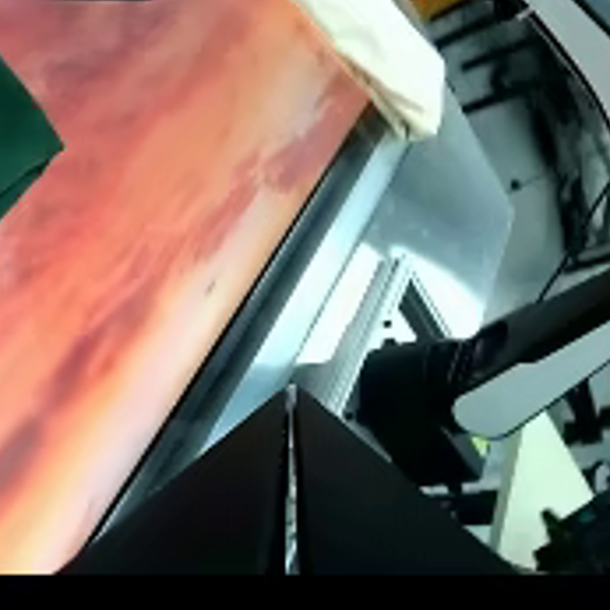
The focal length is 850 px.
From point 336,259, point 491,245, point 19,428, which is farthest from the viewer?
point 491,245

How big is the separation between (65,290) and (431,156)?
0.615 metres

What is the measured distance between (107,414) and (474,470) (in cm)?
35.2

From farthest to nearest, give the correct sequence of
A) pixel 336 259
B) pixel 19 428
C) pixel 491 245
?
pixel 491 245 > pixel 336 259 > pixel 19 428

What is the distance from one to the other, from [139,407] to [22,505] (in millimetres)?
118

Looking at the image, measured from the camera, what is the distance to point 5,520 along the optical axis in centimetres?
51.3

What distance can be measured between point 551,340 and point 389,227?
32.5 centimetres

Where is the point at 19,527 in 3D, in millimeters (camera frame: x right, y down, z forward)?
(-176, 137, 519)

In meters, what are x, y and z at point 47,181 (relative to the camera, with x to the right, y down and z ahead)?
(-0.180, -0.087, 0.589)

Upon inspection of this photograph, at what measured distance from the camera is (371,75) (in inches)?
37.02

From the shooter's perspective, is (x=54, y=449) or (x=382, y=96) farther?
(x=382, y=96)

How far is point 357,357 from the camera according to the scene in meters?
0.809

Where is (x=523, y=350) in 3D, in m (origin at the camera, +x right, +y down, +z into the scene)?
(0.173, 0.036, 0.674)

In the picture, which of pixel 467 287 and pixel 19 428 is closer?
pixel 19 428

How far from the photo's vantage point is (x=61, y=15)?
628 mm

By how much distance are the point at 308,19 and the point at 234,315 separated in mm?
368

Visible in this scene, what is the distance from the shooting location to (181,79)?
72.5 centimetres

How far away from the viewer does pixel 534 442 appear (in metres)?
1.016

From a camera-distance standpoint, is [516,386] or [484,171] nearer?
[516,386]

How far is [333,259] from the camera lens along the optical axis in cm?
84.0

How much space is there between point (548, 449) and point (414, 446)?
33.7 cm

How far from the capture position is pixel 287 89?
0.852 metres

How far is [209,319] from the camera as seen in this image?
0.695 metres
